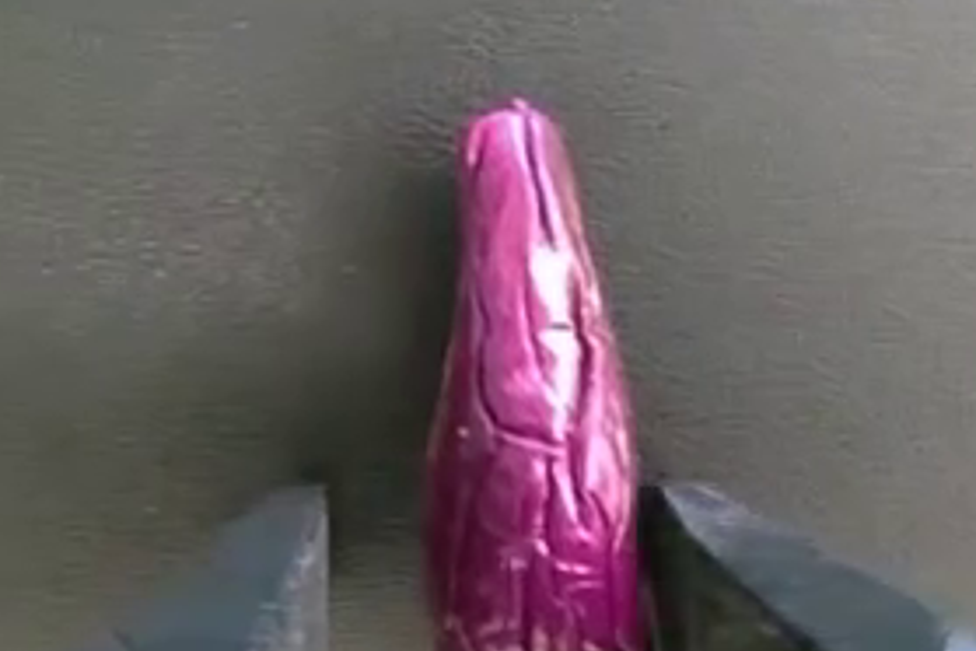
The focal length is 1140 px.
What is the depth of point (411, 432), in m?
0.106
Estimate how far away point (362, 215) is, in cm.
10.3
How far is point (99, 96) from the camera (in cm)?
10.2
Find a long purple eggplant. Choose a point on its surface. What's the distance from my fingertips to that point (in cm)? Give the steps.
Where the fingertips would meet: pixel (522, 551), depth ≈ 10.9 cm
Long purple eggplant: pixel (533, 467), depth ≈ 8.9 cm
Forward = object depth - fingertip depth = 8.9 - 10.9 = -2.0 cm
Right of the fingertips ≈ -0.1 cm
Down from the fingertips ≈ -1.0 cm
Total distance = √(forward² + right² + down²) = √((-2.0)² + (-0.1)² + (-1.0)²) = 2.2 cm
